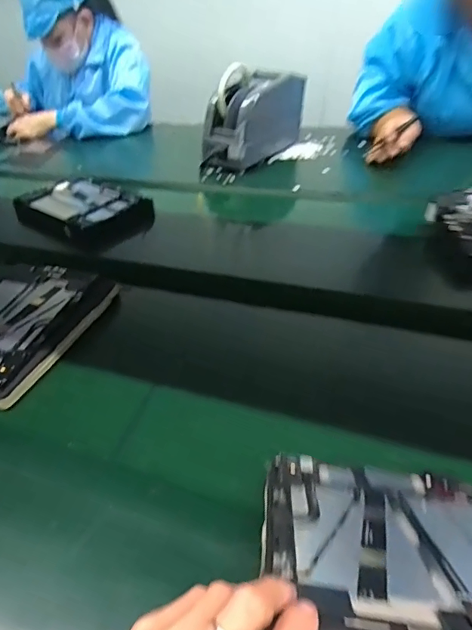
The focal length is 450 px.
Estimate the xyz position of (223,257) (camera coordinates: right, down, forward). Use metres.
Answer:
(-0.038, -0.131, 1.155)

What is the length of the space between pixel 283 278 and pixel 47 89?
0.923 metres

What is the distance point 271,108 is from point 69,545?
2.877 feet

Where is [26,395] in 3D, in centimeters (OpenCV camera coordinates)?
(-23.9, 9.2, 48.2)

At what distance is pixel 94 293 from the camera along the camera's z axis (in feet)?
1.993

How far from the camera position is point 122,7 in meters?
1.936

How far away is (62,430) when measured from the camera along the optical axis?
44.8cm

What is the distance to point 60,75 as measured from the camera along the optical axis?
1392mm

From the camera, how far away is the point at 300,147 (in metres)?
1.045

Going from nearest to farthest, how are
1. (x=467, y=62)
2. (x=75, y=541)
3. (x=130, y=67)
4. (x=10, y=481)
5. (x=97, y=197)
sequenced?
(x=75, y=541) → (x=10, y=481) → (x=97, y=197) → (x=467, y=62) → (x=130, y=67)

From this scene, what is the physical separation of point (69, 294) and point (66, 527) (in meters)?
0.341

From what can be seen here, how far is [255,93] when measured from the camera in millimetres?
936

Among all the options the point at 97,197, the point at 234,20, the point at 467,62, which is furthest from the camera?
the point at 234,20

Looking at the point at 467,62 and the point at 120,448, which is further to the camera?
the point at 467,62

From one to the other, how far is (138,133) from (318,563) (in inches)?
49.49

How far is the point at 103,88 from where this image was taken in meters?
1.348

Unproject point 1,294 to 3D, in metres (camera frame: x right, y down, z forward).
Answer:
(-0.324, -0.026, 0.597)

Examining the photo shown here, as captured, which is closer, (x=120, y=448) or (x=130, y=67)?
(x=120, y=448)

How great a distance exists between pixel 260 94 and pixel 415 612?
906 mm

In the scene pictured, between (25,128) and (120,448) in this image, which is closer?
(120,448)

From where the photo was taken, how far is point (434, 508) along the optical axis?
32.5 centimetres

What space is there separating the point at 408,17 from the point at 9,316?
90.1cm

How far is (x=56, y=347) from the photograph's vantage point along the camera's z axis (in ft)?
1.735
